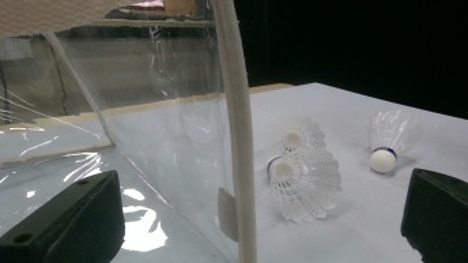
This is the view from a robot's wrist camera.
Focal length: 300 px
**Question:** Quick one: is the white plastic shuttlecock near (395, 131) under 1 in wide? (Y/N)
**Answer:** N

